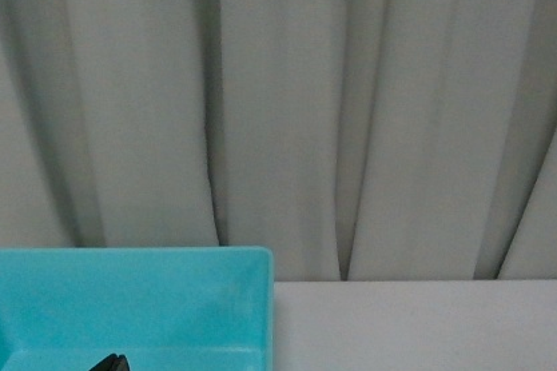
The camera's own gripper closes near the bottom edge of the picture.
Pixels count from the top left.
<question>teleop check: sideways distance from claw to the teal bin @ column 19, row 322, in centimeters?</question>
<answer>Should be 23.8 cm left.</answer>
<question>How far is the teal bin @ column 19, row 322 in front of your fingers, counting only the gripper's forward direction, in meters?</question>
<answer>Approximately 0.284 m.</answer>
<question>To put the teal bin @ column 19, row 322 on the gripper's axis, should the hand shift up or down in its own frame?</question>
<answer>The gripper should go down.</answer>
